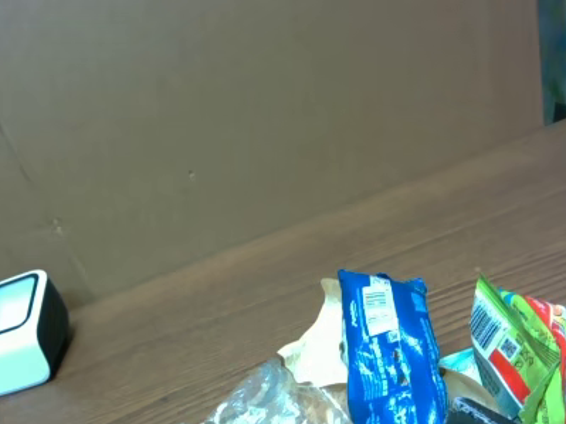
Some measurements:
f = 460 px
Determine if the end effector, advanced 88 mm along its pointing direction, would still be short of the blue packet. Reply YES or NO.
YES
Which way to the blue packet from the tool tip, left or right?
right
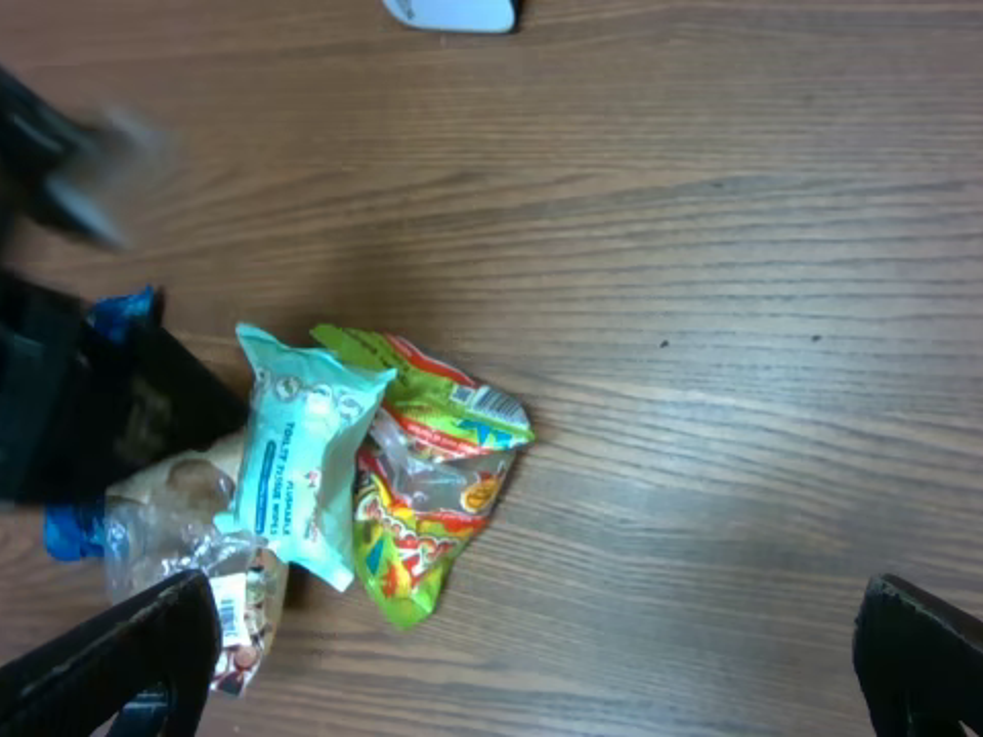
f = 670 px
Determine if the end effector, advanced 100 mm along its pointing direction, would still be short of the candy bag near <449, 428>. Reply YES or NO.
YES
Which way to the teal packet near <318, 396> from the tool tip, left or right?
left
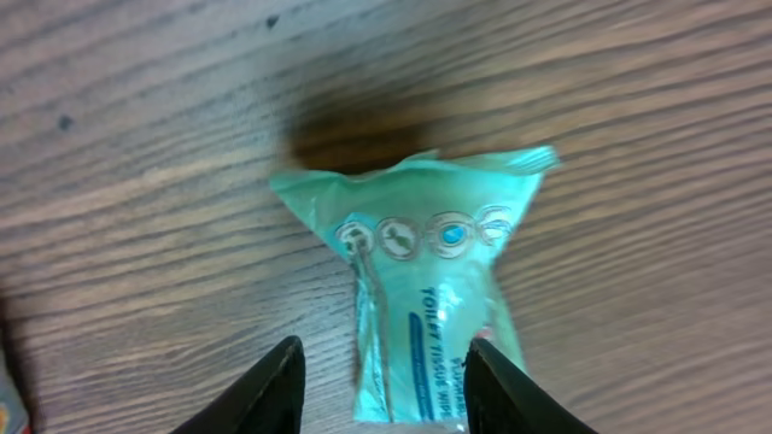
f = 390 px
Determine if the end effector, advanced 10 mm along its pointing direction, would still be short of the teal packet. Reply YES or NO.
YES
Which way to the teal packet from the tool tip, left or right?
right
